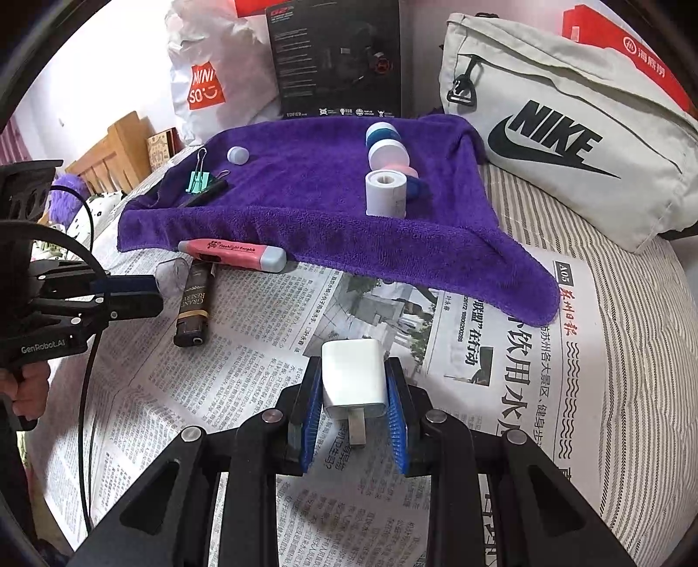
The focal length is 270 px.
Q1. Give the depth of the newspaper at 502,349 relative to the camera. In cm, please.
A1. 12.6

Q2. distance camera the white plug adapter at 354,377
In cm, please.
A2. 10.1

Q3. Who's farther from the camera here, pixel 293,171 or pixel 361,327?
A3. pixel 293,171

